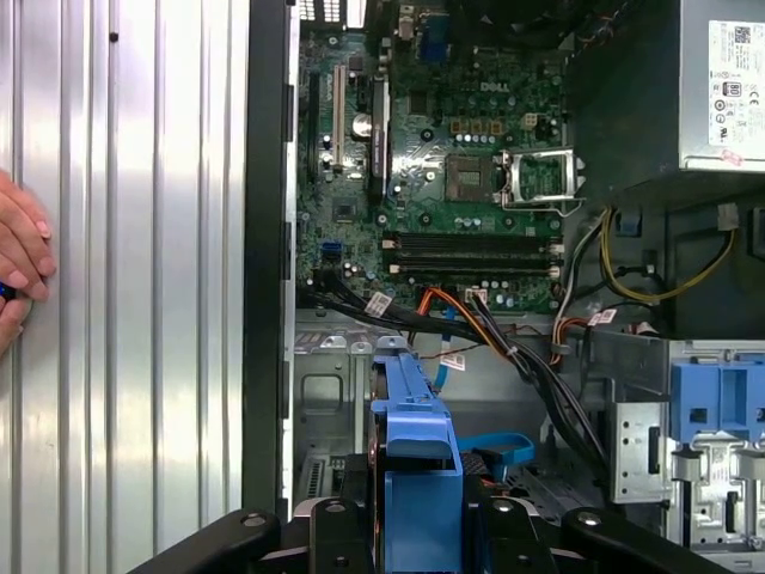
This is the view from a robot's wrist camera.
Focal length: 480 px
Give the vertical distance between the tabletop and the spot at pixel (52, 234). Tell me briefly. The spot at pixel (52, 234) is 0.0 centimetres above the tabletop.
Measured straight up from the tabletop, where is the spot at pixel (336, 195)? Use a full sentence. Measured up from the tabletop, the spot at pixel (336, 195) is at 1.5 centimetres.
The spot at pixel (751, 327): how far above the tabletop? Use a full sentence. Relative to the tabletop, the height of the spot at pixel (751, 327) is 10.0 centimetres.
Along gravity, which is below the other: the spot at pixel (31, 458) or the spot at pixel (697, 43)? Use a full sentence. Of the spot at pixel (31, 458) and the spot at pixel (697, 43), the spot at pixel (31, 458) is lower.
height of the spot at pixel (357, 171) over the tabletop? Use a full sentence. Measured up from the tabletop, the spot at pixel (357, 171) is at 1.6 centimetres.
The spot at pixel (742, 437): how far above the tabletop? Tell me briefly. The spot at pixel (742, 437) is 15.7 centimetres above the tabletop.
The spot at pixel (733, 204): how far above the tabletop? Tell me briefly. The spot at pixel (733, 204) is 9.0 centimetres above the tabletop.
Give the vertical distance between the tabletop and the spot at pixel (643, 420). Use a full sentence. Relative to the tabletop, the height of the spot at pixel (643, 420) is 15.6 centimetres.
